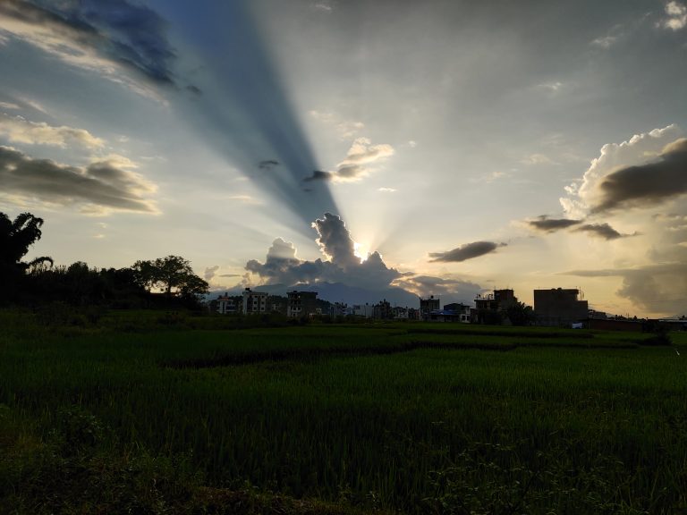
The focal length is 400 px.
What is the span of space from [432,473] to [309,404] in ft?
8.19

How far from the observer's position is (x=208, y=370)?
9875 millimetres

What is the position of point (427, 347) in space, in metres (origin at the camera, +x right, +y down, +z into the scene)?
(3.94, 4.24, 18.80)

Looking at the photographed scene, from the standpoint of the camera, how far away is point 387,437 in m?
4.45

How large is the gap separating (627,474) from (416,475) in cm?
203

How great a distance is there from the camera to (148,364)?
9719mm

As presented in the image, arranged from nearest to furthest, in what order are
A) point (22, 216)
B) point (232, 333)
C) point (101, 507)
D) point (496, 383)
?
point (101, 507) → point (496, 383) → point (232, 333) → point (22, 216)

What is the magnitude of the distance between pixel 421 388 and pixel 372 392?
3.55 ft

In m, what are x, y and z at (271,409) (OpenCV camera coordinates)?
(-0.99, 2.09, 5.50)

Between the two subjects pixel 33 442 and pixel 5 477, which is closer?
pixel 5 477

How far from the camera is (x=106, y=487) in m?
3.05

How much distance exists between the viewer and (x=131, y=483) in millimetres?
3086

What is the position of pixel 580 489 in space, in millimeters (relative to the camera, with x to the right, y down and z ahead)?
(2086, 2039, 3504)

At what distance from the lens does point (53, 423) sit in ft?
16.3

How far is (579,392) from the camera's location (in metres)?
7.58

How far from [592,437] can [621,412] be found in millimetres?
1926

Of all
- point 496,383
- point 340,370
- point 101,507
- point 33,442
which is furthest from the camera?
point 340,370

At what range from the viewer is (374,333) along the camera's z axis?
24.1 meters

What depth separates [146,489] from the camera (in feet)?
9.88

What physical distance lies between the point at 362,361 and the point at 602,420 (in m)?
6.96

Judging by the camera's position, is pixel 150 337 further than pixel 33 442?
Yes

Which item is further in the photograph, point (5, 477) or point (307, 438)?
point (307, 438)

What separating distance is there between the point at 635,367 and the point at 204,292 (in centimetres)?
6321
